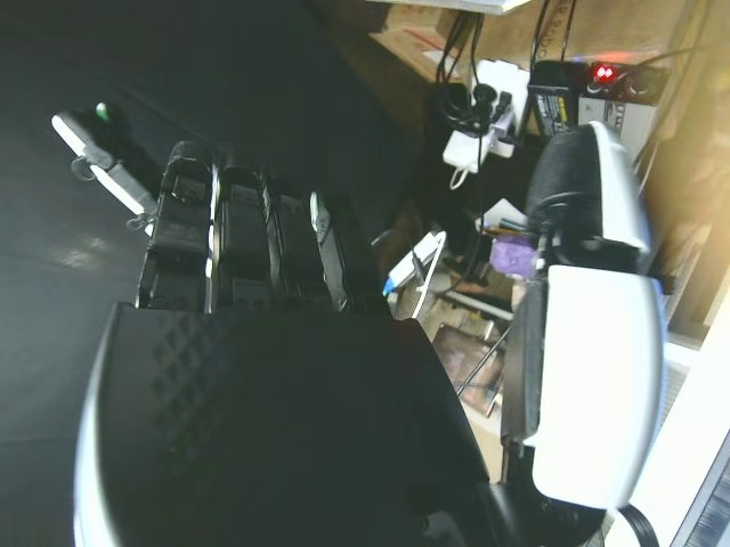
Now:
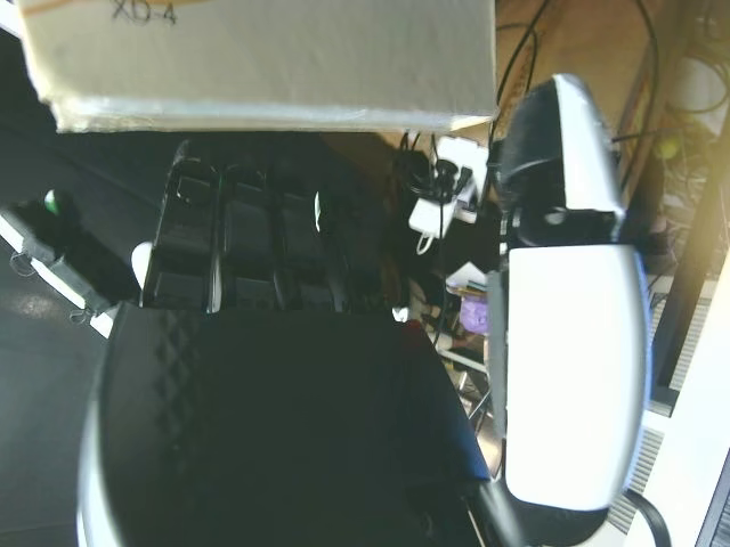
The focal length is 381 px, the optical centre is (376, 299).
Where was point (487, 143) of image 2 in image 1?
[529, 64]
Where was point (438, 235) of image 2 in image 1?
[474, 169]
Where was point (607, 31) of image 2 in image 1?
out of view
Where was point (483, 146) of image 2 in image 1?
[524, 69]
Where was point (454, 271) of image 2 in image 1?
[486, 210]
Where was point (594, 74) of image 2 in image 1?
out of view
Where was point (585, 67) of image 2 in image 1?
out of view
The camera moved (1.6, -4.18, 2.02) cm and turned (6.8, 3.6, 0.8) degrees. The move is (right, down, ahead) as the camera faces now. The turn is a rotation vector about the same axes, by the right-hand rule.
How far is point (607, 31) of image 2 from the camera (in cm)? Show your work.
Match in image 1: out of view, so can't triangulate
Depth ≈ 50.2 cm
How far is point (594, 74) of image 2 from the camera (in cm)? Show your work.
Match in image 1: out of view, so can't triangulate
Depth ≈ 50.3 cm
